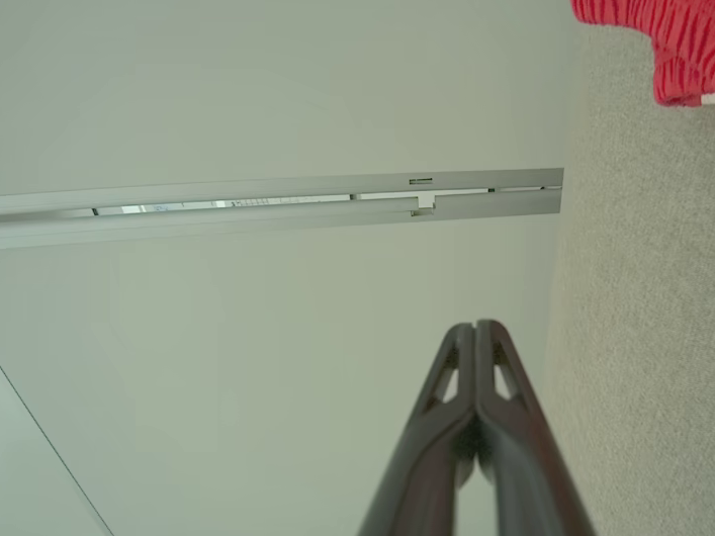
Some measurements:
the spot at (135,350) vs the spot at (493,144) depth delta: 0.192 m
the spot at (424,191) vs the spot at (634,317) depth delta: 0.509 m
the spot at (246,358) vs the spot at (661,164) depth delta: 0.694 m
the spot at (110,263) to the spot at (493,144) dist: 0.603 m
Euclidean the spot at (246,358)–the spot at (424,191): 0.428 m
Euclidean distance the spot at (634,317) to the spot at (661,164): 0.083 m
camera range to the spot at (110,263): 0.840 m
